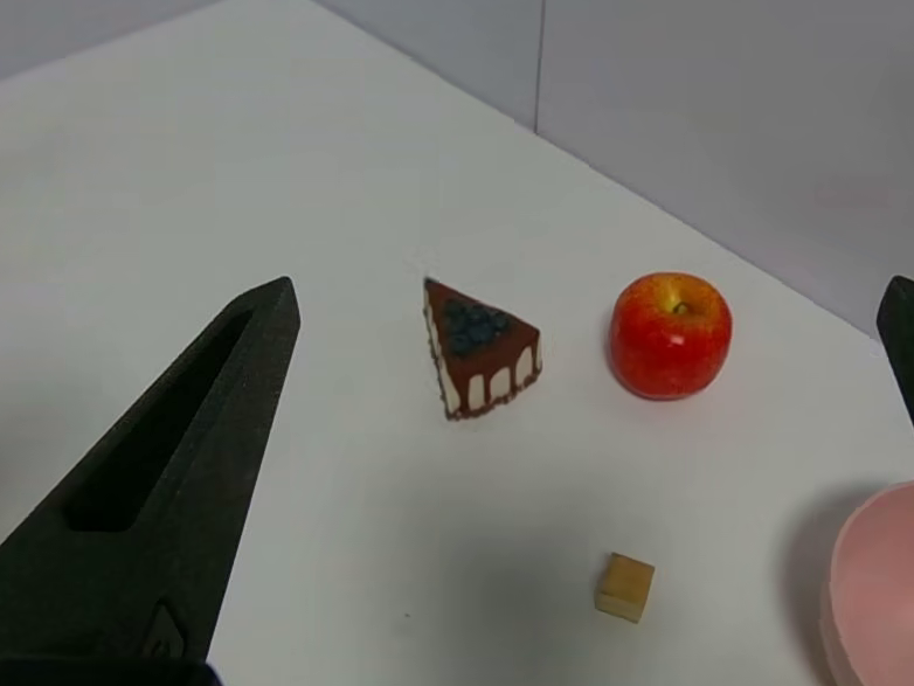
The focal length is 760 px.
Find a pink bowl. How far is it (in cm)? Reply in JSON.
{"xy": [912, 655], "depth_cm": 39.7}
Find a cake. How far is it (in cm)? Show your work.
Pixel: (485, 343)
Edge pixels: (431, 351), (538, 332)
Size in pixels = √((538 − 431)² + (351 − 332)²) = 109 px
True size ≈ 6.8 cm
Distance from the camera = focal length × true size ÷ size in pixels = 760 × 6.8 ÷ 109 = 47.4 cm
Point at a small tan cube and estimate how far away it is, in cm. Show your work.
Pixel: (631, 573)
Edge pixels: (615, 615), (634, 560)
Size in pixels = √((634 − 615)² + (615 − 560)²) = 58 px
True size ≈ 3.0 cm
Distance from the camera = focal length × true size ÷ size in pixels = 760 × 3.0 ÷ 58 = 39.3 cm
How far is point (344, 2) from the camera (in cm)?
80.3
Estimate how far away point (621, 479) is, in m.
0.467
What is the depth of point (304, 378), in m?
0.504
